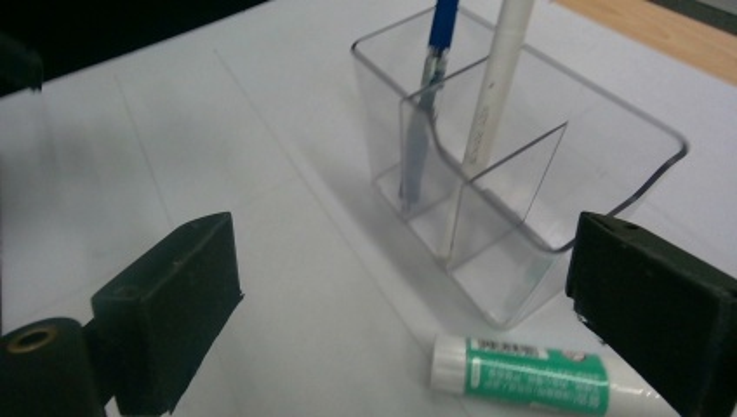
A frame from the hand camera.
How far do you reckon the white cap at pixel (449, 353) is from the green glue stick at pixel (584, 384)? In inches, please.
2.2
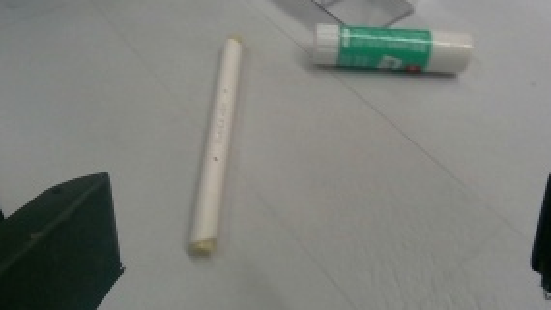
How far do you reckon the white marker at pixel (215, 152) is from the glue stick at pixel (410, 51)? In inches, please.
5.3
